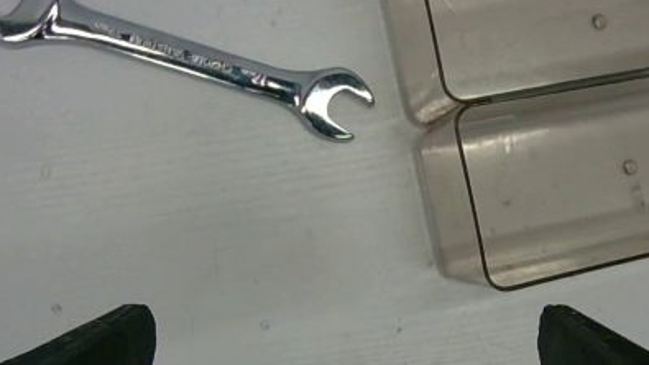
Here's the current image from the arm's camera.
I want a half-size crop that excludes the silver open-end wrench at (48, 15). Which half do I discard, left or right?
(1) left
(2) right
(1) left

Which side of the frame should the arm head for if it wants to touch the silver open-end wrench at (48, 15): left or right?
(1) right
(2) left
(2) left

